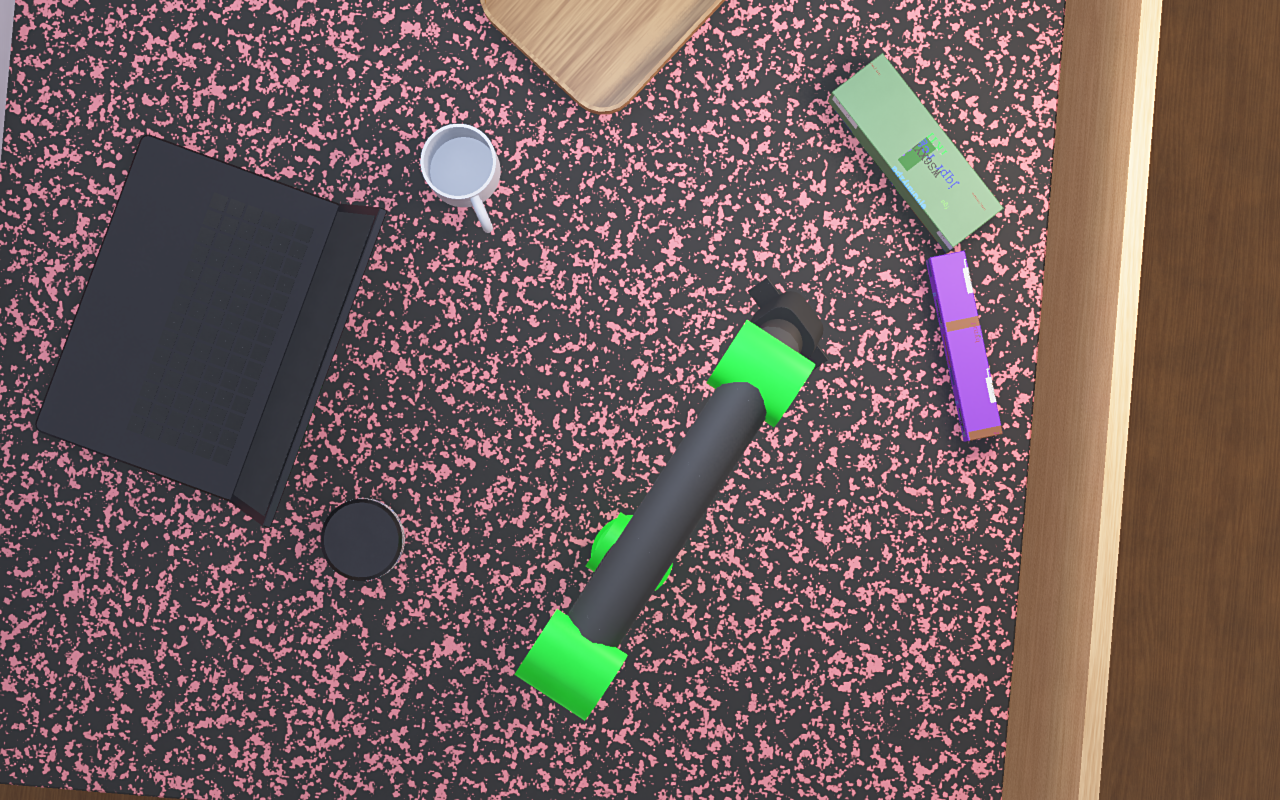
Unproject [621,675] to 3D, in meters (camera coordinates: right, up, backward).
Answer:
(-0.019, -0.287, -2.987)

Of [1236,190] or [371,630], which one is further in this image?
[1236,190]

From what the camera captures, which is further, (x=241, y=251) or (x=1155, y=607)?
(x=1155, y=607)

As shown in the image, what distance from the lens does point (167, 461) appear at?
298.1cm

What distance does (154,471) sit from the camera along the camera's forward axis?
2.981m

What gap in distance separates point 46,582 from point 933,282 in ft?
3.196

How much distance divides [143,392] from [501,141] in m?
0.455

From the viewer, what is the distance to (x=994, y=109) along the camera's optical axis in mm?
3002

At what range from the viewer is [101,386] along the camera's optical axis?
9.788 ft

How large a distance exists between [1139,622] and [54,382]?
1496 millimetres

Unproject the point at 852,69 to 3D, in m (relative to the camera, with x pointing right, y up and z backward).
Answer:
(0.223, 0.346, -3.003)

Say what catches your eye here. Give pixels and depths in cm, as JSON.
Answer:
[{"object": "mug", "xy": [462, 168], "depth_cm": 299.7}, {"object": "can", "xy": [362, 539], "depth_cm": 295.6}]

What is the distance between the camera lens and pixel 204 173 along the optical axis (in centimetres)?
298.9

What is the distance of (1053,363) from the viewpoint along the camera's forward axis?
3.258 meters

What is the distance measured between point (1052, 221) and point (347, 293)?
3.160 feet

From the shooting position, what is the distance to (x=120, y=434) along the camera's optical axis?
2982 mm

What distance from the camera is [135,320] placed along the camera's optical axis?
2.985 m
